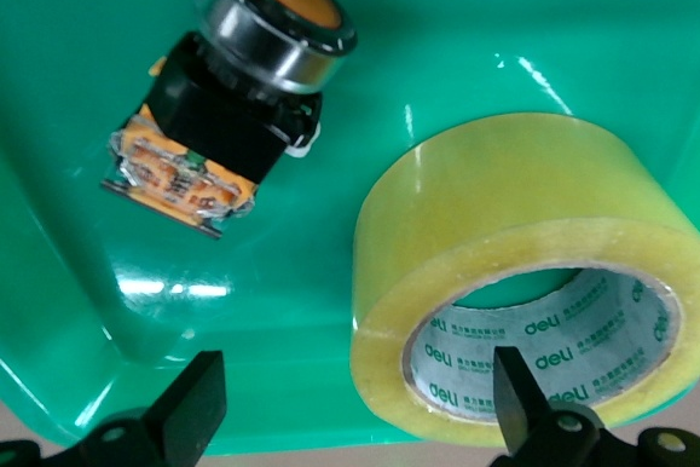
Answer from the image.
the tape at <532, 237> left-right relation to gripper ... right
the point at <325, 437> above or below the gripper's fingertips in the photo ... below
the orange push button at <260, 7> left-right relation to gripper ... left
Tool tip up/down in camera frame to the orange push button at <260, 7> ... up
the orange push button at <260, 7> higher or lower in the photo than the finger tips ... higher
